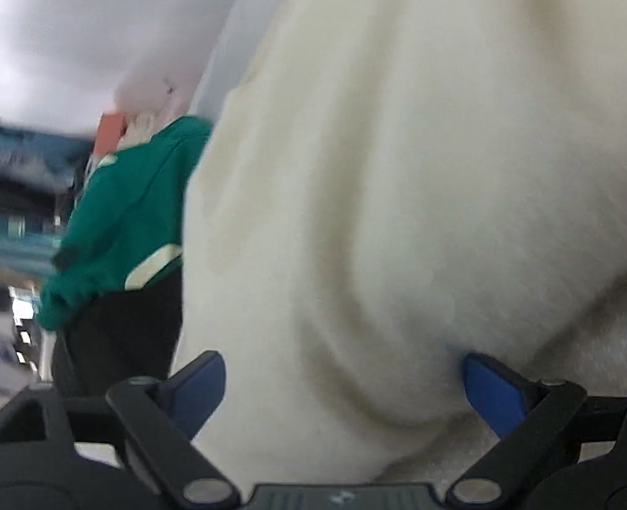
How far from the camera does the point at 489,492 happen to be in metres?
0.055

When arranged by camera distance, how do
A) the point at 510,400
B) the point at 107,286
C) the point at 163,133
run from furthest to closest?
the point at 163,133
the point at 107,286
the point at 510,400

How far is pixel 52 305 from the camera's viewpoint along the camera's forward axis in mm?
623

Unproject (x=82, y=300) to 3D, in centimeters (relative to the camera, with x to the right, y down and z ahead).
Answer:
(-34.8, 6.9, 62.2)

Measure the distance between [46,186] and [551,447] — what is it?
2.033 m

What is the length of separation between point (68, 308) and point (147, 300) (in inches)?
5.78

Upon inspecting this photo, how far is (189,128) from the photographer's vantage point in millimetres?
706

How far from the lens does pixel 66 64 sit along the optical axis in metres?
1.783

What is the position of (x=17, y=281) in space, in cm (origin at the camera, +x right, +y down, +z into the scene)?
(-112.1, 10.2, 146.4)

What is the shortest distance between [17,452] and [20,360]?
1938mm

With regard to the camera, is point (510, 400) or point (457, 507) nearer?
point (457, 507)

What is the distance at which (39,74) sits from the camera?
1798mm

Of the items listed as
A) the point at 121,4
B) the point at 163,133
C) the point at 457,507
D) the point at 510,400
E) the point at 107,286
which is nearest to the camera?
the point at 457,507

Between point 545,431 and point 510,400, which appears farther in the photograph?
point 510,400

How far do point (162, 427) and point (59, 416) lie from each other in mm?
22

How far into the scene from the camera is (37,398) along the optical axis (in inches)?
3.12

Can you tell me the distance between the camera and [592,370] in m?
0.114

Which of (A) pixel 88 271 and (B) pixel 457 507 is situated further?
(A) pixel 88 271

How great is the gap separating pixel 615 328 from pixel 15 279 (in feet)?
5.956

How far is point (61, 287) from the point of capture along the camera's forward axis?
2.027ft

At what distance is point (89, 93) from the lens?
1.960 meters

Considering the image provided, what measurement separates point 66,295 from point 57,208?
1379 mm

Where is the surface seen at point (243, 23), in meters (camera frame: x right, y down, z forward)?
(-0.117, -0.369, 0.660)
